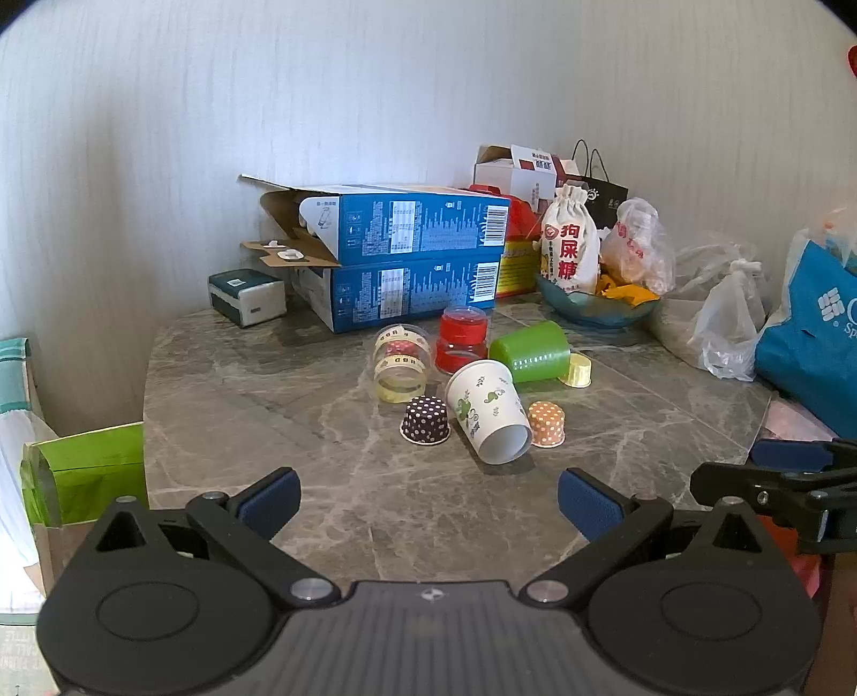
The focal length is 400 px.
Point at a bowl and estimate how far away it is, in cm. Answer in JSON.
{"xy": [594, 311], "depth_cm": 61.5}
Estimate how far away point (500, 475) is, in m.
0.346
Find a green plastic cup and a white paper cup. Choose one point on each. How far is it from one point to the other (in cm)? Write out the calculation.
Green plastic cup: pixel (530, 351), depth ≈ 45.4 cm
White paper cup: pixel (488, 410), depth ≈ 34.3 cm
Difference in the image plane ≈ 8.9 cm
Depth difference = 45.4 − 34.3 = 11.1 cm
Distance = √(difference in the image plane² + depth difference²) = √(8.9² + 11.1²) = 14.2 cm
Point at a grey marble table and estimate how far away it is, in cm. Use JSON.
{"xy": [267, 407], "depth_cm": 40.9}
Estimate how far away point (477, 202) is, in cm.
59.5
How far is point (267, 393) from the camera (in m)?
0.433
